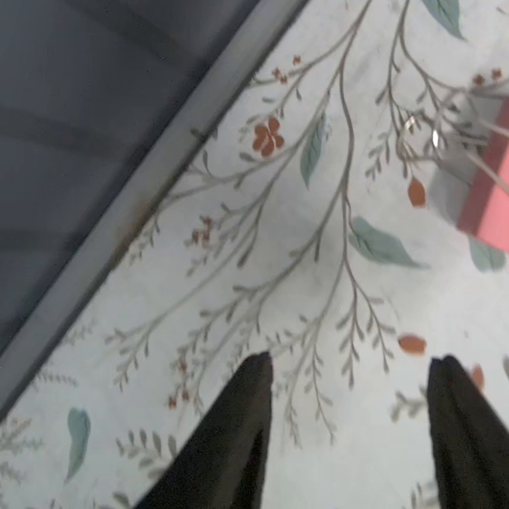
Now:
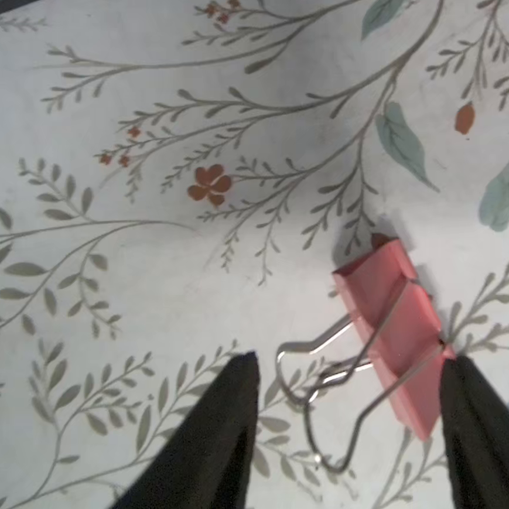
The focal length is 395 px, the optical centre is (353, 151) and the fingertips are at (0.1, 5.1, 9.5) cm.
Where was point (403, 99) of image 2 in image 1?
[361, 209]
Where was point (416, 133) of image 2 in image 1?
[385, 230]
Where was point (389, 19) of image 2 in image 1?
[318, 157]
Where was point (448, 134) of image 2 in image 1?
[410, 214]
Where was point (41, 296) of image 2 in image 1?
out of view
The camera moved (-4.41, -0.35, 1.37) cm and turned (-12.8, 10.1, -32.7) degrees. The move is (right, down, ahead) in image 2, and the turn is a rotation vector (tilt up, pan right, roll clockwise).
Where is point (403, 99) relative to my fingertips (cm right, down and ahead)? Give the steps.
In image 1: (361, 209)
Lens distortion: small
Corrected for the turn = (361, 209) rotated by (12.8, -10.1, 32.7) degrees = (286, 100)
Shift in x = 286 − 403 = -117 px
Pixels from centre = 286 − 353 = -67 px
Depth = (focal length × move right − pixels from centre × move ahead) ÷ shift = (395 × (-4.41) − (-67) × 1.37) ÷ (-117) = (-1741.95 − (-91.79)) ÷ (-117) = -1650.16 ÷ (-117) = 14.1 cm
Right of the camera ≈ 1.8 cm
Down from the camera ≈ -1.7 cm
From the fingertips = (right, down, depth) − fingertips = (1.8, -1.7, 14.1) − (0.1, 5.1, 9.5) = (1.7, -6.8, 4.6) cm
Is that point where the fingertips would close? no
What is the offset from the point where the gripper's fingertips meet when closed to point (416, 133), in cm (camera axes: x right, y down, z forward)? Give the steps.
In image 1: (385, 230)
Lens distortion: small
Corrected for the turn = (385, 230) rotated by (12.8, -10.1, 32.7) degrees = (296, 131)
Shift in x = 296 − 416 = -120 px
Pixels from centre = 296 − 353 = -57 px
Depth = (focal length × move right − pixels from centre × move ahead) ÷ shift = (395 × (-4.41) − (-57) × 1.37) ÷ (-120) = (-1741.95 − (-78.09)) ÷ (-120) = -1663.86 ÷ (-120) = 13.9 cm
Right of the camera = (x − centre x) × depth ÷ focal length = (416 − 353) × 13.9 ÷ 395 = 2.2 cm
Down from the camera = (y − centre y) × depth ÷ focal length = (133 − 151) × 13.9 ÷ 395 = -0.6 cm
From the fingertips = (right, down, depth) − fingertips = (2.2, -0.6, 13.9) − (0.1, 5.1, 9.5) = (2.1, -5.7, 4.4) cm
Is that point where the fingertips would close? no
